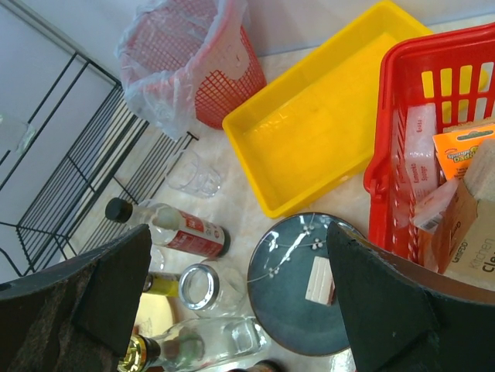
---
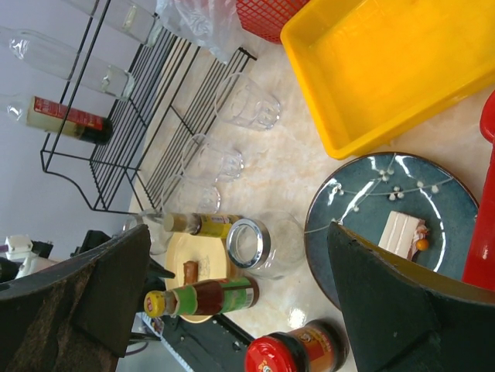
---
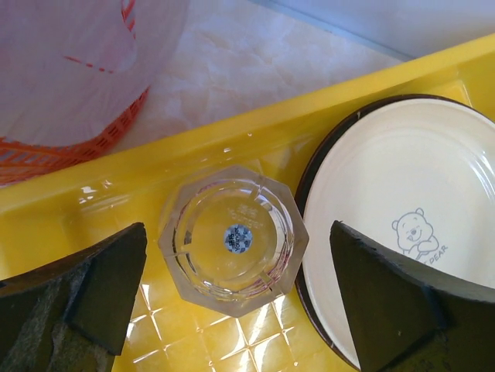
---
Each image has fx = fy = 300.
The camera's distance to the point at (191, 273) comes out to 13 cm.
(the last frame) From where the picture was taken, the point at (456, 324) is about 6 cm away.
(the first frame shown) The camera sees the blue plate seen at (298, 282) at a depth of 49 cm.
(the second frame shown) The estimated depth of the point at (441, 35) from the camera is 37 cm.
